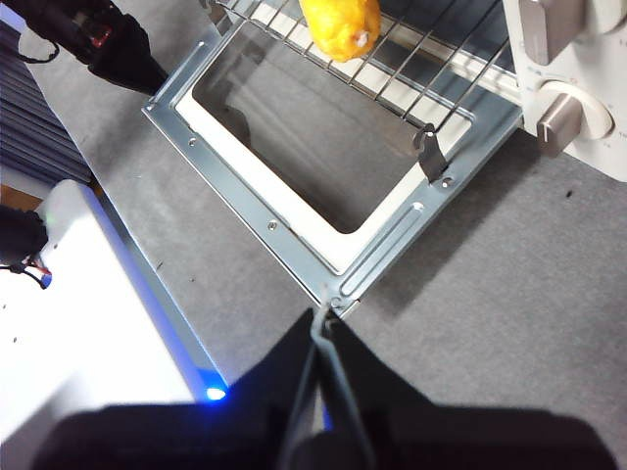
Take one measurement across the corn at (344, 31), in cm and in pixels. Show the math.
Actual size ~ 4.1 cm
Edge pixels: (309, 31), (379, 31)
Apparent size = 379 - 309 = 70 px
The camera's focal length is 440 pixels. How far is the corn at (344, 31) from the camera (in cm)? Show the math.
Distance from the camera = focal length * actual size / apparent size = 440 * 4.1 / 70 = 25.8 cm
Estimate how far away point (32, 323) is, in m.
0.462
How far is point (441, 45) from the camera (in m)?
0.275
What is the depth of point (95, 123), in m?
0.524
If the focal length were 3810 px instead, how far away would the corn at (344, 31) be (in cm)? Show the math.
Distance from the camera = focal length * actual size / apparent size = 3810 * 4.1 / 70 = 223.2 cm
